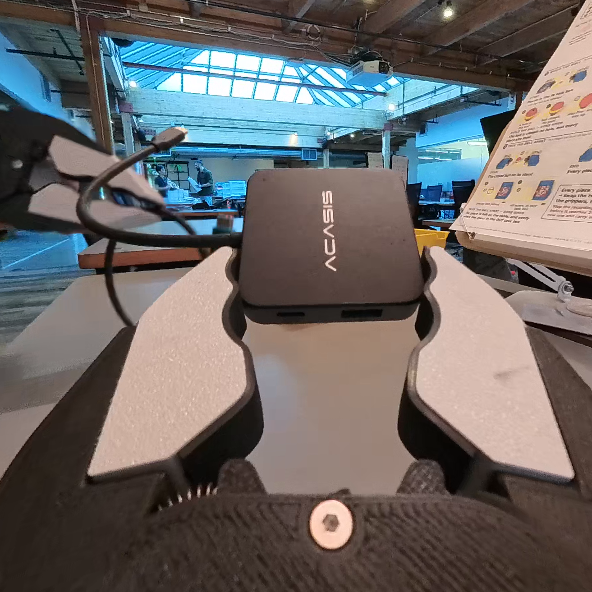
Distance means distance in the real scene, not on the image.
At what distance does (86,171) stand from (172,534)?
0.325m

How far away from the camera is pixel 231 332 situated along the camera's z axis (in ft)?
0.303

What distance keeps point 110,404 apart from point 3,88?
270.76 inches

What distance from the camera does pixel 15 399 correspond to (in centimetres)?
33.4

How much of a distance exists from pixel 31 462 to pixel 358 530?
5.5 centimetres

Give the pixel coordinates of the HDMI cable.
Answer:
(109, 283)

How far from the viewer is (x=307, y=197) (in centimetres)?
13.1

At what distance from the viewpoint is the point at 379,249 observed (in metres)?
0.120

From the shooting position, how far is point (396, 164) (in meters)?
3.262

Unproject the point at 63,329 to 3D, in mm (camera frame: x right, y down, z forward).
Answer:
(-284, 38, 491)

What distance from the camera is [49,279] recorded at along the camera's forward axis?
414.4cm

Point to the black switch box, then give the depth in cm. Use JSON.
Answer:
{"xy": [320, 213], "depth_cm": 12.8}

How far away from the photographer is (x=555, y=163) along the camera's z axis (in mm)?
411

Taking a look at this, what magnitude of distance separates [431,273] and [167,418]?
0.082 m

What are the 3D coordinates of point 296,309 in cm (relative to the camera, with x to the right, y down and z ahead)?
(0.1, 0.4, 11.4)

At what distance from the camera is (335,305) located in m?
0.113
